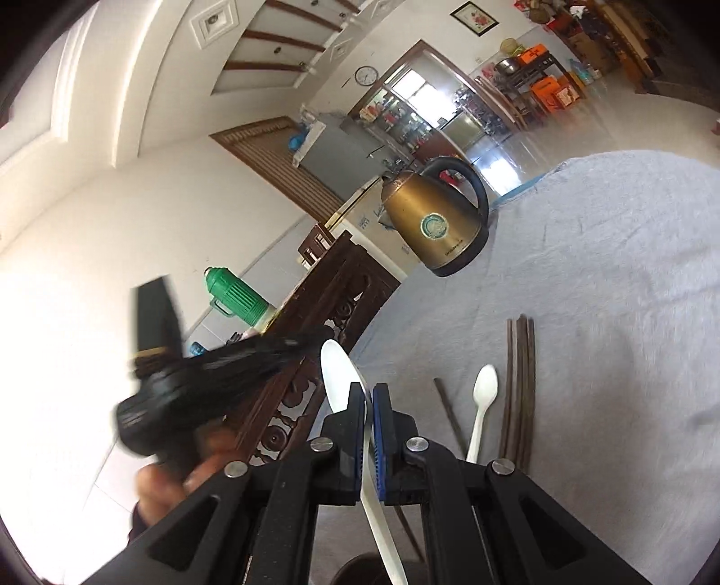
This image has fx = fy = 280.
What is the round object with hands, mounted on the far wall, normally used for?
Telling the time
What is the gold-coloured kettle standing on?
The kettle is standing on a table covered with a grey cloth.
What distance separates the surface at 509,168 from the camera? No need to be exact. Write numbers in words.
two hundred twenty-eight centimetres
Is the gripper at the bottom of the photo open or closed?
Closed or nearly closed
